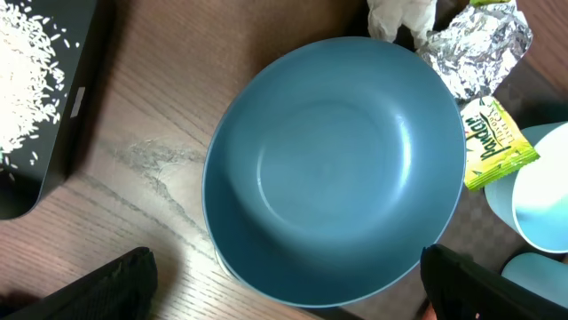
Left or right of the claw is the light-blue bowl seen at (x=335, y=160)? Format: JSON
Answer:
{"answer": "right"}
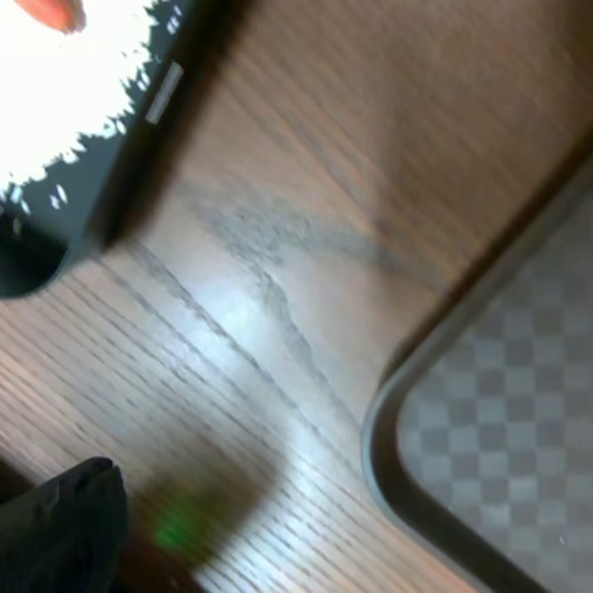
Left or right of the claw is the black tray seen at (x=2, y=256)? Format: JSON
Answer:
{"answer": "left"}
